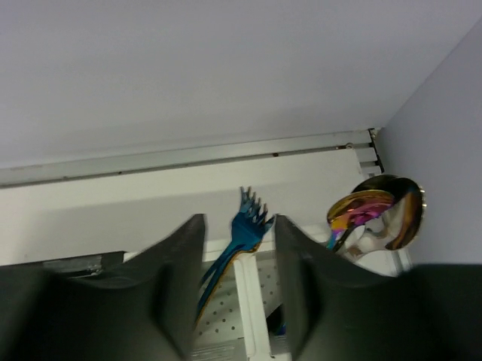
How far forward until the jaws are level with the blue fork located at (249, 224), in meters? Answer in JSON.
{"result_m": 0.028}
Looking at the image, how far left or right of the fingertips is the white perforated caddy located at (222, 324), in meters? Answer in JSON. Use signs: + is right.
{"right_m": -0.017}
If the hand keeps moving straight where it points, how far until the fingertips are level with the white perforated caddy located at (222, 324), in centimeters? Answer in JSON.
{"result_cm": 0.7}
